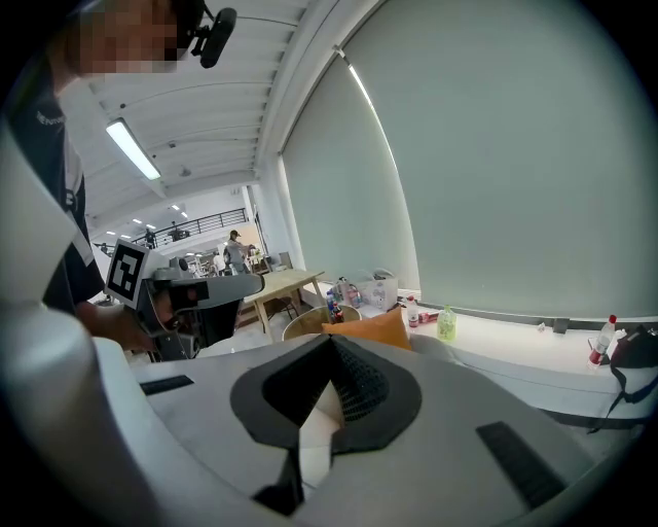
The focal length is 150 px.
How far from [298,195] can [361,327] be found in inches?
74.29

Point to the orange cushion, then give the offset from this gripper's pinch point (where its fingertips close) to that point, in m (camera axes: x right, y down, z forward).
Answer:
[375, 330], offset (0.217, 0.275, 0.542)

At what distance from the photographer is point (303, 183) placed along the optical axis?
182.6 centimetres

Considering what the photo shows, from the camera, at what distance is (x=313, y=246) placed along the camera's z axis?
2106 millimetres

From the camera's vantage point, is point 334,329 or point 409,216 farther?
point 409,216

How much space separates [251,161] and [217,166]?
0.659 m

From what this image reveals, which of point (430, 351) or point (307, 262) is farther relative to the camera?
point (307, 262)

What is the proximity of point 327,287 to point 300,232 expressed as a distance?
3.009ft

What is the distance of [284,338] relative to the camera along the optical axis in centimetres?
106.6

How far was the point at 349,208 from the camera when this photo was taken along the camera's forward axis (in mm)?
1348

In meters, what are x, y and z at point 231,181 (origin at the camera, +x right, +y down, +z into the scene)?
(-2.014, -1.587, 2.721)

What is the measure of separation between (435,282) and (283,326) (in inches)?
80.92

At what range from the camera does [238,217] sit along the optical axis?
4.918m

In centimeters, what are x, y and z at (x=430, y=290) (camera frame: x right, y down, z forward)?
(62.8, 20.2, 85.6)

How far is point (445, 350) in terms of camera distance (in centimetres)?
59.8

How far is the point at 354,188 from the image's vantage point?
122.0 cm

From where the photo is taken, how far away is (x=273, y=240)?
3.226 metres

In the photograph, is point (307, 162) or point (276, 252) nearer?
point (307, 162)
